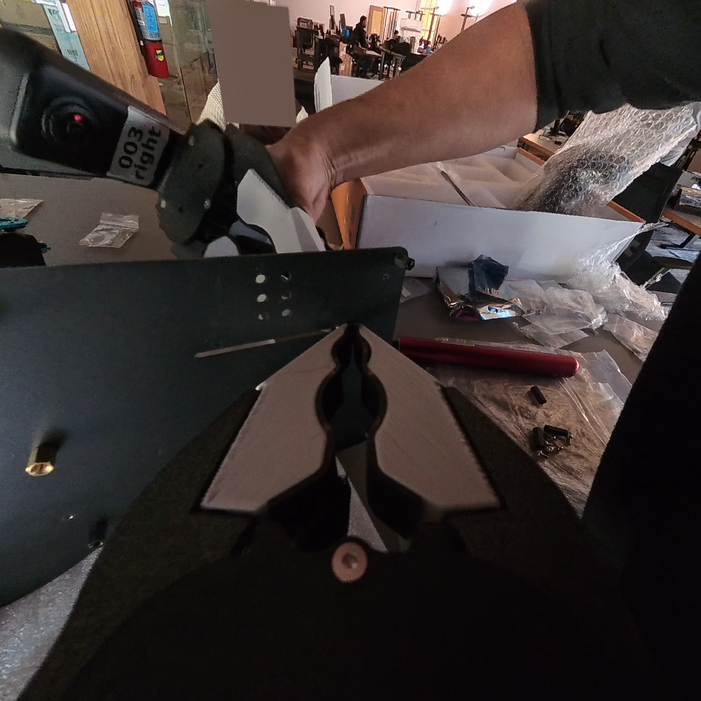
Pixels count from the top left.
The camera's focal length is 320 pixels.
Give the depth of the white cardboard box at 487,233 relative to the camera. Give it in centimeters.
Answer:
Close to 34.0 cm.
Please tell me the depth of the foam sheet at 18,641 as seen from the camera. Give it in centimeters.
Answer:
Looks like 12.8 cm.
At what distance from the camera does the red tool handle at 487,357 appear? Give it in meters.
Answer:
Roughly 0.269 m.
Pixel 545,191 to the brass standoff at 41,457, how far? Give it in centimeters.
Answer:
They're about 52.6 cm apart.
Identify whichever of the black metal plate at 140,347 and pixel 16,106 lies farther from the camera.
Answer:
Pixel 16,106, I'd say.
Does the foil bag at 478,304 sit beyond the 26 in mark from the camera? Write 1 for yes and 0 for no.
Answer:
0
